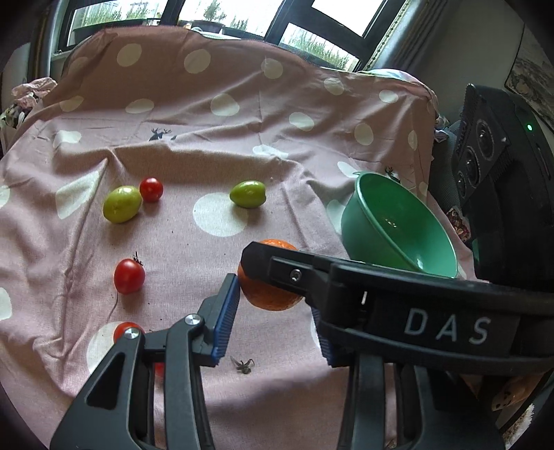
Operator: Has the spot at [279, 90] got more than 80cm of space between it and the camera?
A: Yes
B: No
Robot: B
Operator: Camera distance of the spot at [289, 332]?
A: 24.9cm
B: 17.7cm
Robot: B
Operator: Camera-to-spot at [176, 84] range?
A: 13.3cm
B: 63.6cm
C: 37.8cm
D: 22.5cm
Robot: C
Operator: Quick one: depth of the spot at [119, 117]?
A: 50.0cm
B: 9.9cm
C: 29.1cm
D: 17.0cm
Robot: C
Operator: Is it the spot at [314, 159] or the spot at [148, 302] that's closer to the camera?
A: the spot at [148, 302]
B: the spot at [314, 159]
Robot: A
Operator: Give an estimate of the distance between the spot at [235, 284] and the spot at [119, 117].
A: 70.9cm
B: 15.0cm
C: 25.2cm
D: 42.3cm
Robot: D
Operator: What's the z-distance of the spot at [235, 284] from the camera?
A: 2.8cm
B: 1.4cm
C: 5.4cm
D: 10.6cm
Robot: D
